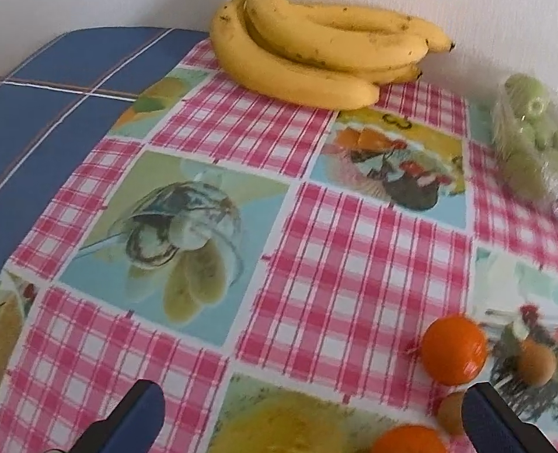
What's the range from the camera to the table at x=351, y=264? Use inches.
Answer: 8.2
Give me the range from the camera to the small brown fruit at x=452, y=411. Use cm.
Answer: 14.2
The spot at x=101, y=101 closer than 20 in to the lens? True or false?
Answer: True.
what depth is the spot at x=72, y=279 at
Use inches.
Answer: 7.6
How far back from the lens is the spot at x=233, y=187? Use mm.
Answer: 236
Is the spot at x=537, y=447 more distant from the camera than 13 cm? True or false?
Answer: False.
